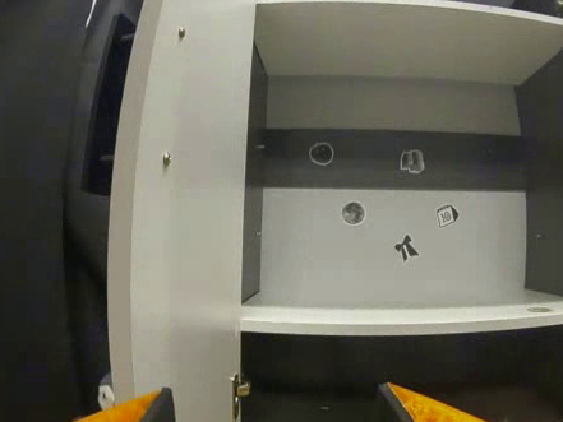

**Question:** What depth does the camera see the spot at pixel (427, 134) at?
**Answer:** Approx. 70.9cm

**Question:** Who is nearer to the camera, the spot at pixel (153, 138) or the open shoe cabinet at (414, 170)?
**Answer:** The spot at pixel (153, 138)

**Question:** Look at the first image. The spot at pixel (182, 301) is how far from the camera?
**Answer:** Approx. 27.2cm

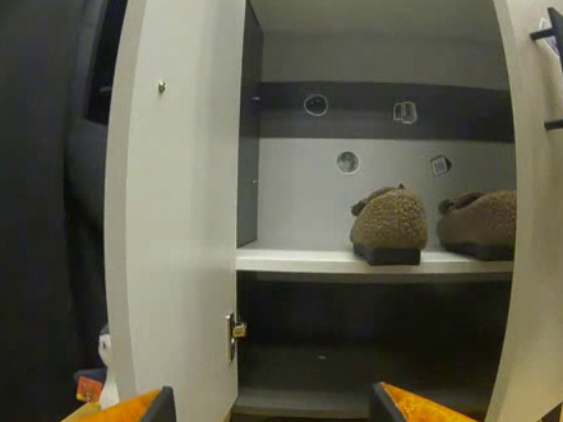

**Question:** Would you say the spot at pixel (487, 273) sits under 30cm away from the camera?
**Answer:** No

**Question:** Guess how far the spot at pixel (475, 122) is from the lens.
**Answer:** Approx. 69.8cm

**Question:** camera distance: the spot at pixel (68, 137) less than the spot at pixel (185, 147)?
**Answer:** No

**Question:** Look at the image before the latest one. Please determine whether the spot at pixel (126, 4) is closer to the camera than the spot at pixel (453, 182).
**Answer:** No

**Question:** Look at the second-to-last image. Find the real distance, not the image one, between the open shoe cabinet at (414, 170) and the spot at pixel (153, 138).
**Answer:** Approx. 58.5cm

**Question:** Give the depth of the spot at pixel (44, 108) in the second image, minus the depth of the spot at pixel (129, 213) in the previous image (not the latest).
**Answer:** 64.7cm

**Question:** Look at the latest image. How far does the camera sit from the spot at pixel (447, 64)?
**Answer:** Approx. 69.1cm

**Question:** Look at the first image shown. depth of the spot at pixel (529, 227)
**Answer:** Approx. 65.5cm

